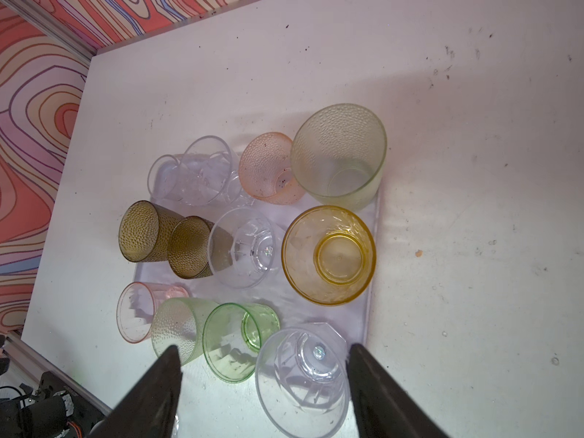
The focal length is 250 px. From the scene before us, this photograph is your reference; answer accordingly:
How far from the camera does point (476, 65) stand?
30.2 cm

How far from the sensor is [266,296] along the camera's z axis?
32.9 cm

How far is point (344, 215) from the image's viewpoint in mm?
237

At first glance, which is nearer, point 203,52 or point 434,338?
point 434,338

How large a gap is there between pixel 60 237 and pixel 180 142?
15.57 inches

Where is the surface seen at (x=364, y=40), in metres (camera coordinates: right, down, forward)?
(0.096, -0.228, 0.350)

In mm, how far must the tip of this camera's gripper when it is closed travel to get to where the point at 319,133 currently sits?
200

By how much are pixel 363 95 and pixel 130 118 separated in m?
0.48

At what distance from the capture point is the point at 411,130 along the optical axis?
1.019 ft

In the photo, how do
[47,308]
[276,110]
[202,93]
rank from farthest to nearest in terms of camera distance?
[47,308] → [202,93] → [276,110]

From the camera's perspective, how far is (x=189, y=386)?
0.34 meters

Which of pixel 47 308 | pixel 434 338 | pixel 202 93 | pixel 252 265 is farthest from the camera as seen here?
pixel 47 308

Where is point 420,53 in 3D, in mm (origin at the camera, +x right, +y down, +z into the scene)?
(154, -191, 324)

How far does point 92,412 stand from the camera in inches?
15.23

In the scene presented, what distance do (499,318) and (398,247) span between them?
0.328ft

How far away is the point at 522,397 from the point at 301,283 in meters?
0.21

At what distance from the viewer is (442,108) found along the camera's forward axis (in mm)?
305

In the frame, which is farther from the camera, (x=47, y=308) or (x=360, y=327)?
(x=47, y=308)

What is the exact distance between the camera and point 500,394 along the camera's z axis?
0.812ft

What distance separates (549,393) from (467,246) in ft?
0.41

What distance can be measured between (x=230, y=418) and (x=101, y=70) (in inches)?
30.78

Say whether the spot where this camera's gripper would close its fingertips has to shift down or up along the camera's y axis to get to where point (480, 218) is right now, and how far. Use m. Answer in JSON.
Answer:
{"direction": "up", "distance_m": 0.051}

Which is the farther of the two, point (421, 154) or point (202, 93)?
point (202, 93)

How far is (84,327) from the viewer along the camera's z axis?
43.9 centimetres

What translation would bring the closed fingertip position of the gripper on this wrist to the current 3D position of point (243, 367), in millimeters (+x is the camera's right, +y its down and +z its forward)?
(-43, 109, 182)

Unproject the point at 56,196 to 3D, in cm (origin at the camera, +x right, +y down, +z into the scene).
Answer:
(-60.1, -5.5, 55.2)

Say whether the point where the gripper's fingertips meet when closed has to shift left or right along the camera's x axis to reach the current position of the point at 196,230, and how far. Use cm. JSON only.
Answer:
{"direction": "left", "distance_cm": 10.7}
